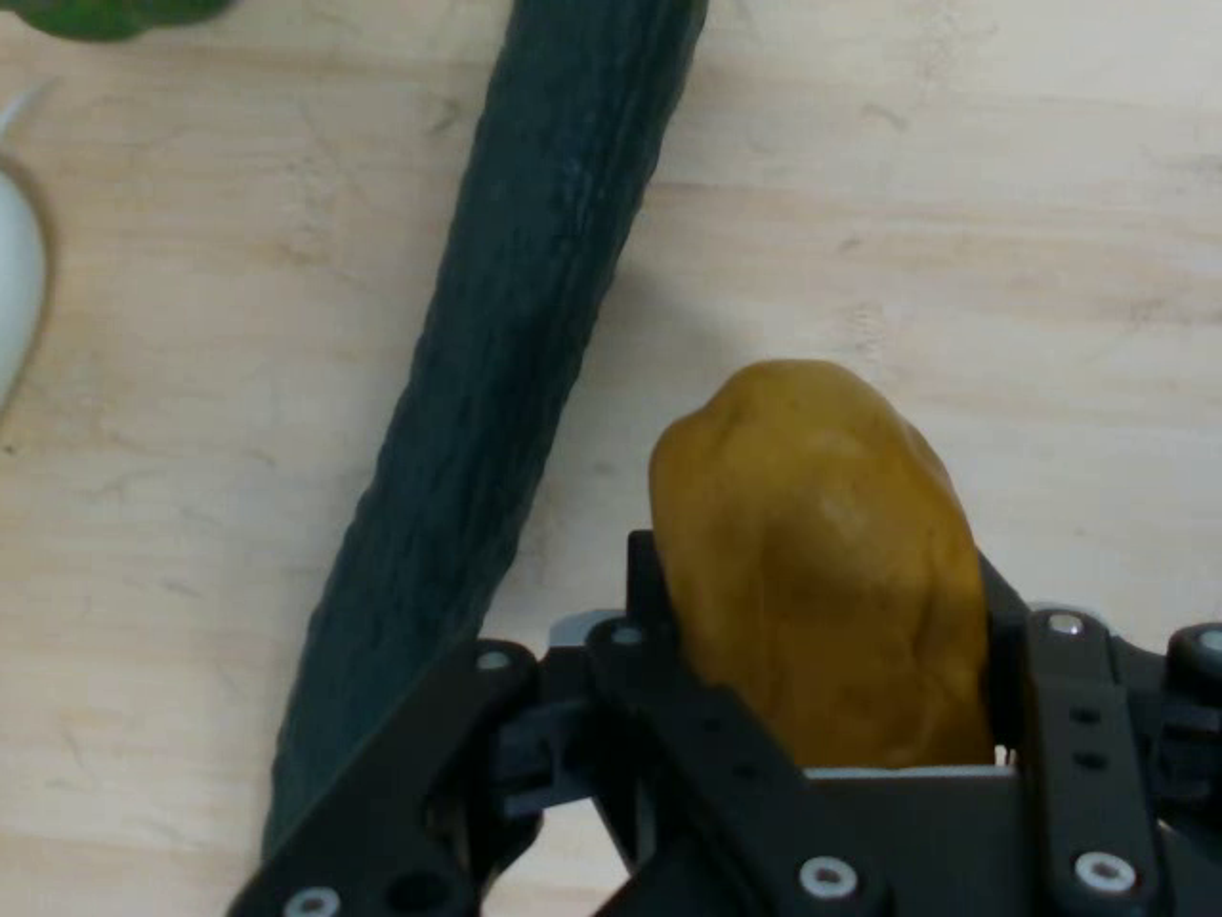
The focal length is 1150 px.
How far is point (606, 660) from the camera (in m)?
0.138
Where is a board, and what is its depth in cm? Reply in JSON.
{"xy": [1012, 213], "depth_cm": 25.5}
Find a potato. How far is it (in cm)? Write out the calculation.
Pixel: (821, 556)
Edges: (663, 572), (978, 556)
Span in the image = sqrt((978 - 663)**2 + (572 - 556)**2) = 315 px
Actual span ~ 4.3 cm
Distance from the camera = focal length * actual span / span in the image = 1150 * 4.3 / 315 = 15.7 cm
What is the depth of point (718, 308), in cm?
26.1
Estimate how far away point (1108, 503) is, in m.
0.257
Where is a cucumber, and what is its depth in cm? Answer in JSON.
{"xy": [516, 384], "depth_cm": 24.3}
